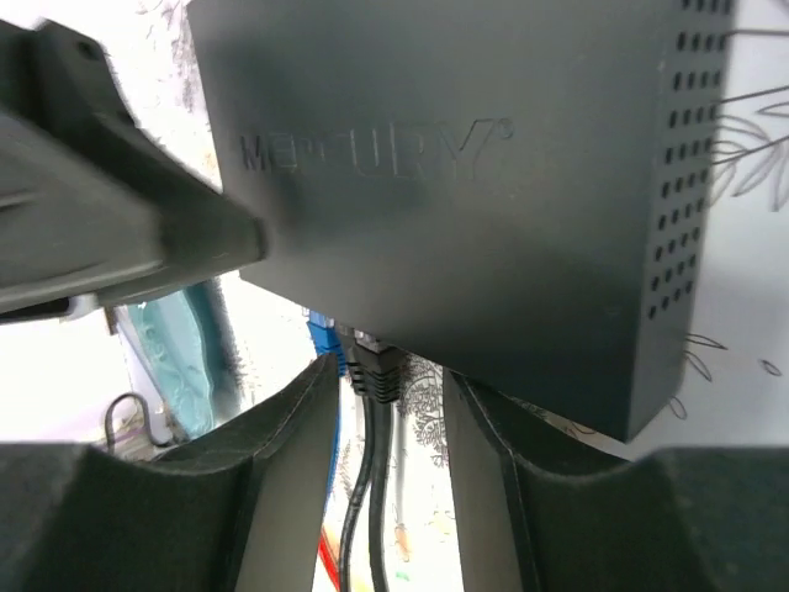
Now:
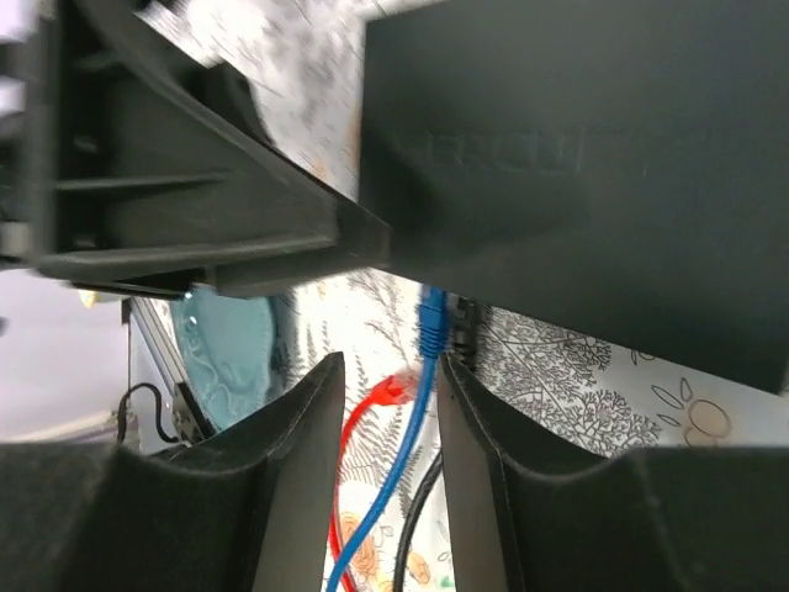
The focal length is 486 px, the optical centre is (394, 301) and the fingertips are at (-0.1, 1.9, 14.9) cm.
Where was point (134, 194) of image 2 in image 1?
out of view
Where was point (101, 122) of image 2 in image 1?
out of view
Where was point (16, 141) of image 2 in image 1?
out of view
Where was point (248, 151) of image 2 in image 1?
[44, 163]
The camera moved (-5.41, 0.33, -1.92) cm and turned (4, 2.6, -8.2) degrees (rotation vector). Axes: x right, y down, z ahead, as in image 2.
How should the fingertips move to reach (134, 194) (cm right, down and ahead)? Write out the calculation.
Match in image 1: out of view, so can't triangulate
Depth by eye ~ 14.2 cm
Right of the camera = (x - centre x) * depth / focal length = (134 - 394) * 14.2 / 486 = -7.6 cm
Down from the camera = (y - centre y) * depth / focal length = (194 - 301) * 14.2 / 486 = -3.1 cm
From the fingertips = (right, down, depth) - fingertips = (-7.6, -3.1, 14.2) - (-0.1, 1.9, 14.9) = (-7.5, -5.0, -0.7) cm
Is that point where the fingertips would close? no
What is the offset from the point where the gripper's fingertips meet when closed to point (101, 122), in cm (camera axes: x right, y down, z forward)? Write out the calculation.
Match in image 1: out of view, so can't triangulate
Depth by eye ~ 14.7 cm
Right of the camera ~ -9.0 cm
Down from the camera ~ -5.5 cm
From the fingertips = (right, down, depth) - fingertips = (-9.0, -5.5, 14.7) - (-0.1, 1.9, 14.9) = (-8.9, -7.4, -0.2) cm
Is that point where the fingertips would close? no
